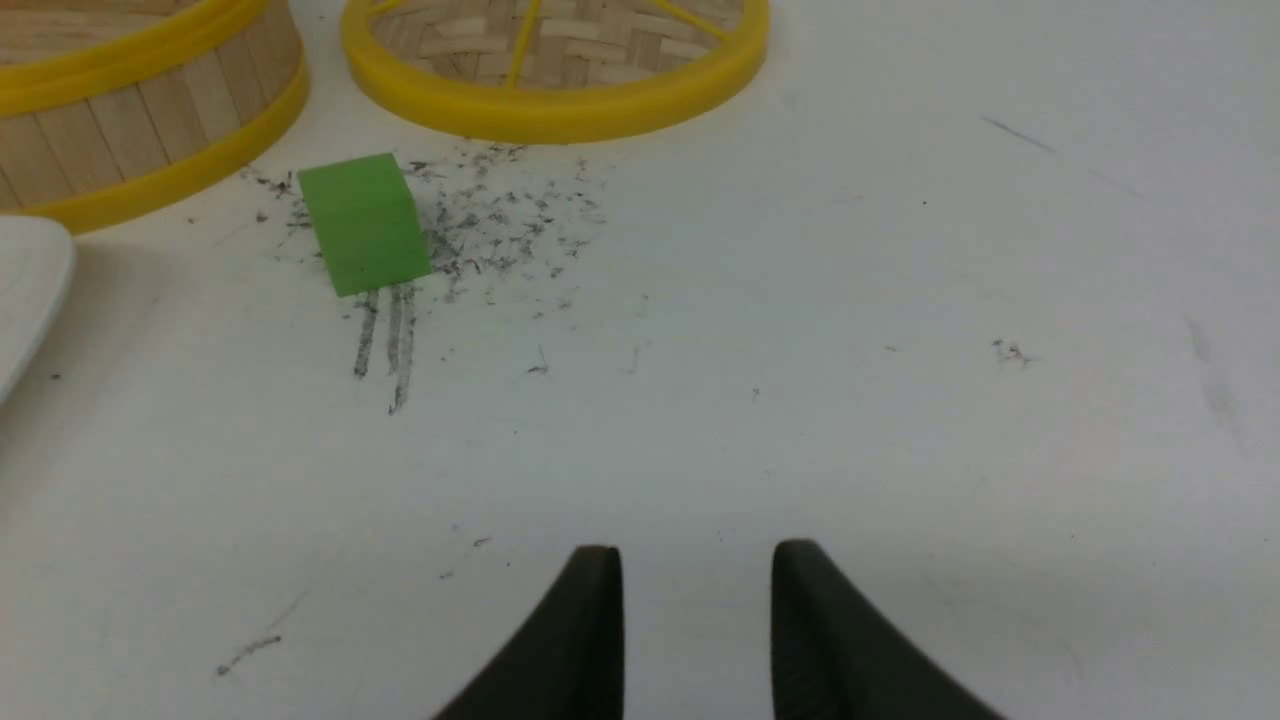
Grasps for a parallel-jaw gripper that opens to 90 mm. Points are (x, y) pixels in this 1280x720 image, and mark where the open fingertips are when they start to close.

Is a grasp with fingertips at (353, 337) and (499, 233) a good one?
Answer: No

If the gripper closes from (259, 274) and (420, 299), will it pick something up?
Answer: No

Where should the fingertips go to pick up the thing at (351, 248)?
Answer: [[292, 262], [443, 225]]

